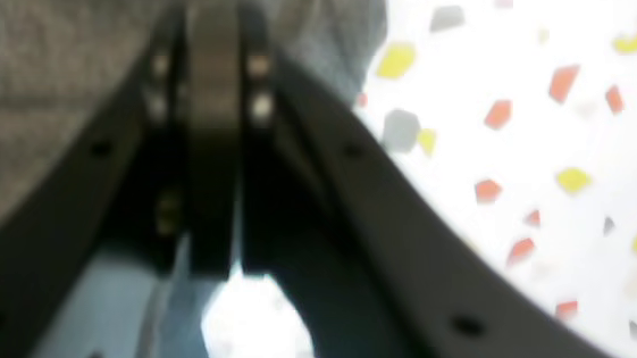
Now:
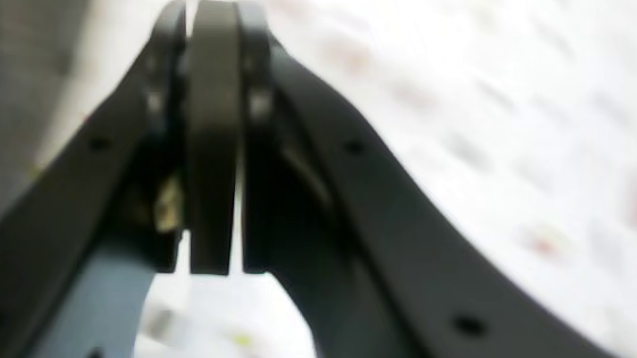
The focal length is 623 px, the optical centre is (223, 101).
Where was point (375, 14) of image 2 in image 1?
[558, 228]
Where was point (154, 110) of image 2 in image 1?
on the gripper
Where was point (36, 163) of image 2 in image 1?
hidden
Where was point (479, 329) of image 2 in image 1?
on the gripper
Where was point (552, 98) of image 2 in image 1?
out of view
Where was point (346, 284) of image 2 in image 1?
on the gripper
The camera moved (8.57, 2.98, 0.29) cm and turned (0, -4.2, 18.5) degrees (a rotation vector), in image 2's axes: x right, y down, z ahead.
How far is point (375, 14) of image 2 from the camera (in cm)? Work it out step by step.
Match in image 1: (558, 228)
Lens distortion: small
Corrected for the turn = (558, 228) rotated by (0, 4.2, -18.5) degrees = (643, 108)
Shift in x = 643 - 375 = 268 px
Pixels from centre = 643 - 223 = 420 px
Depth = (focal length * move right - pixels from centre * move ahead) / shift = (623 * 8.57 - 420 * 0.29) / 268 = (5339.11 - 121.8) / 268 = 5217.31 / 268 = 19.5 cm
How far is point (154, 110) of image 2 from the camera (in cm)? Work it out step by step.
Match in image 1: it moves with the camera, so can't triangulate
Depth ~ 9.2 cm
